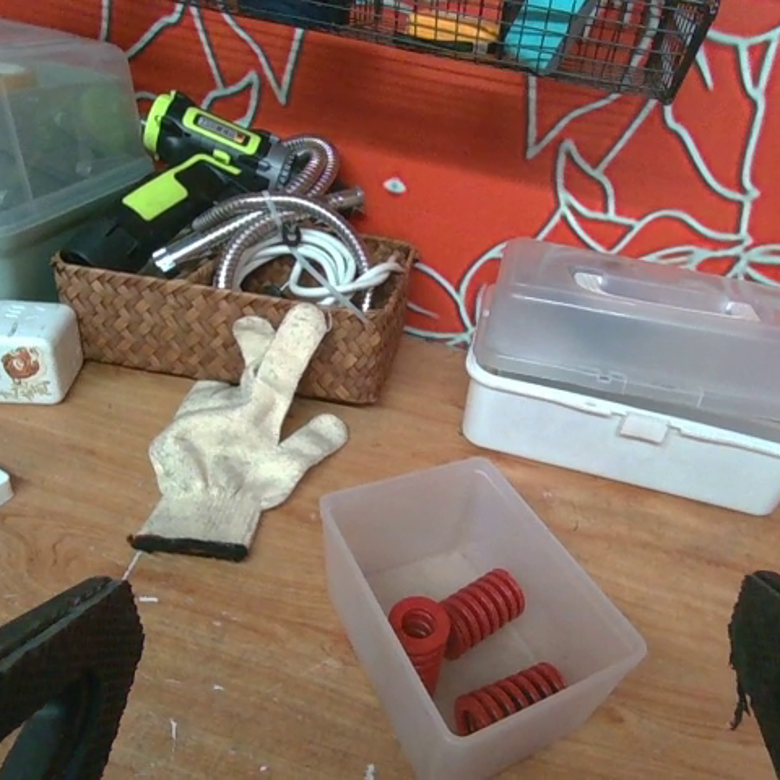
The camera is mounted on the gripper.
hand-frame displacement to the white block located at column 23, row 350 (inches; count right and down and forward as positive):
-11.3, 3.9, 12.7
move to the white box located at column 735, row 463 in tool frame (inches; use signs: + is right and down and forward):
8.6, 7.3, 12.5
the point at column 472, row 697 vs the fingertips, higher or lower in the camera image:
lower
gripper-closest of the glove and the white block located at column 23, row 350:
glove
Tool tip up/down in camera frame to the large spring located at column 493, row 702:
down
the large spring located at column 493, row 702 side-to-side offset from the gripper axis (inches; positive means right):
1.1
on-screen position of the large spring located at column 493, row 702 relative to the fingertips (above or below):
below
